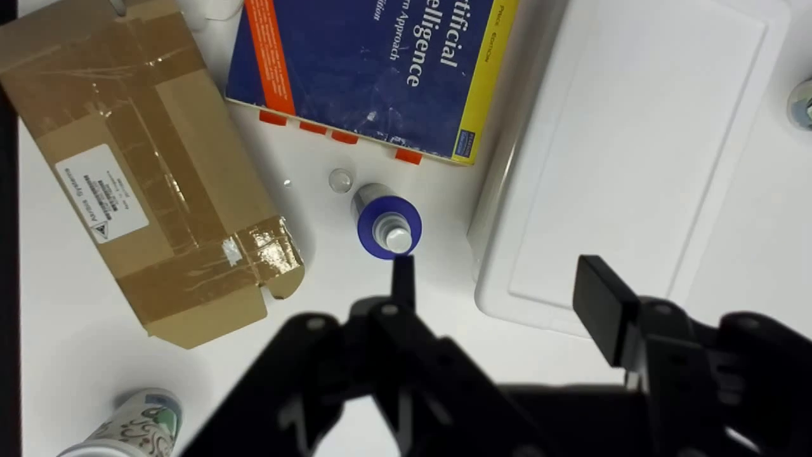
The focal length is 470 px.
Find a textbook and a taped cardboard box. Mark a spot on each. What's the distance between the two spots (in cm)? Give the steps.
Textbook: at (373, 58), depth ~ 41.8 cm
Taped cardboard box: at (146, 177), depth ~ 39.4 cm
Gap in the image plane ~ 22.0 cm
Depth gap = 41.8 - 39.4 = 2.4 cm
Straight-line distance = sqrt(gap in the image plane**2 + depth gap**2) = sqrt(22.0**2 + 2.4**2) = 22.1 cm
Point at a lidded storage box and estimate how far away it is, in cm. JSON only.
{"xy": [640, 146], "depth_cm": 41.2}
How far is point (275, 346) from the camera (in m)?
0.108
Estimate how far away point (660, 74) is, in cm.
40.2
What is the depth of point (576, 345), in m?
0.563
